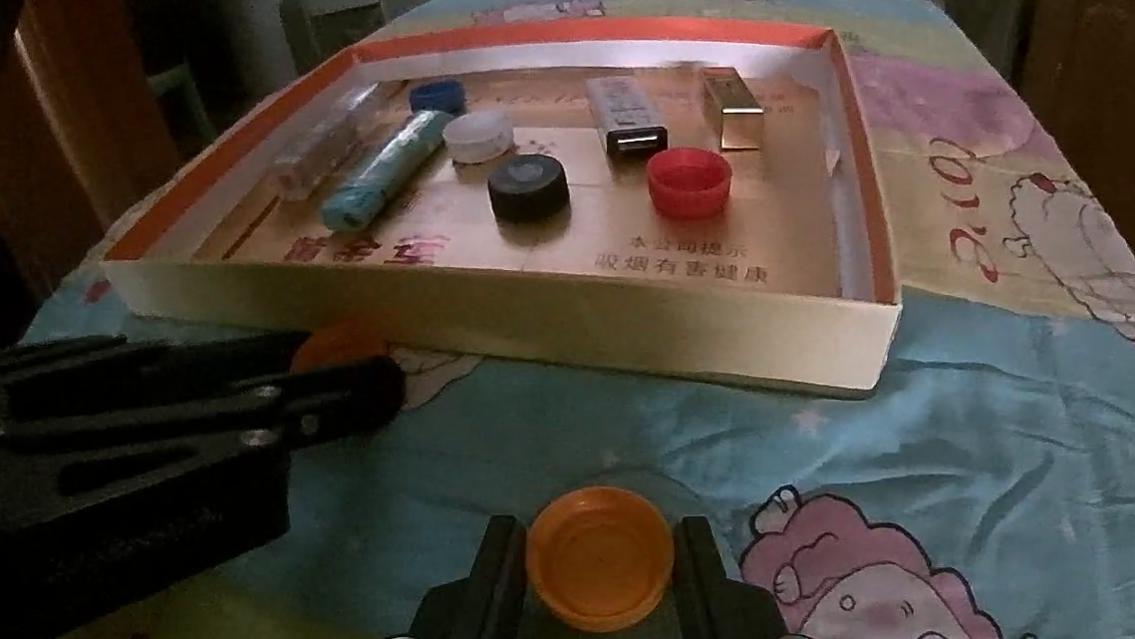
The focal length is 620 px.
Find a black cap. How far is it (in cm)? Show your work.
Position in the image: (528, 188)
Endpoints: (490, 194), (566, 181)
Size in pixels = sqrt((566 - 490)^2 + (194 - 181)^2) = 77 px
Actual size ≈ 2.8 cm
Depth = focal length * actual size / size in pixels = 620 * 2.8 / 77 = 22.5 cm
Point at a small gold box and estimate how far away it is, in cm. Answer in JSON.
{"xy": [733, 113], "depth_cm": 22.9}
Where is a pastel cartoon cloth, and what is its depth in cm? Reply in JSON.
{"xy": [1021, 512], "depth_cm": 12.5}
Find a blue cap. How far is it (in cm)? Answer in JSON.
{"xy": [445, 94], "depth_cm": 28.9}
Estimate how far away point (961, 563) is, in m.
0.119
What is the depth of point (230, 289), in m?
0.185
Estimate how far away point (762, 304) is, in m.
0.137
